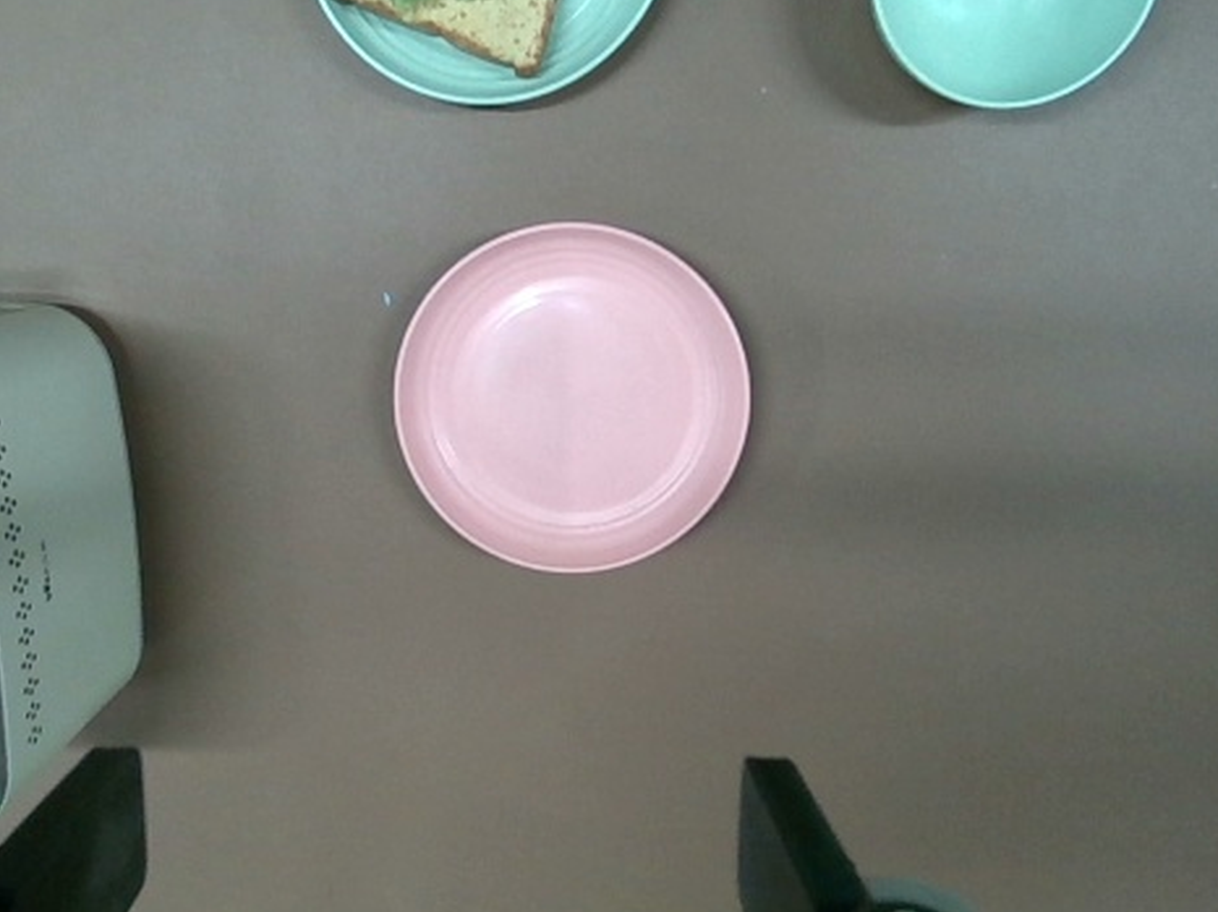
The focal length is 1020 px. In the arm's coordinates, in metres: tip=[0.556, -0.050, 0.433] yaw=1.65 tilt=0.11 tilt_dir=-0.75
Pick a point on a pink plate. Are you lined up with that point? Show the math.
Pink plate: at (571, 377)
Spot straight below the gripper: (551, 413)
Error right in the picture: about 0.012 m
Error up in the picture: about 0.021 m
Picture right, in the arm's axes = (cos(yaw), sin(yaw)) = (cos(1.65), sin(1.65)) = (-0.079, 0.997)
Picture up, in the arm's axes = (-sin(yaw), cos(yaw)) = (-0.997, -0.079)
Move = error right * picture right + error up * picture up = 0.012 * (-0.079, 0.997) + 0.021 * (-0.997, -0.079) = (-0.022, 0.010) m
Target = tip + move = (0.556, -0.050) + (-0.022, 0.010) = (0.534, -0.040) m
Distance to move = sqrt((-0.022)^2 + 0.010^2) = 0.024 m
Lined up (within 0.02 m)? 0.024 >= 0.02, so no
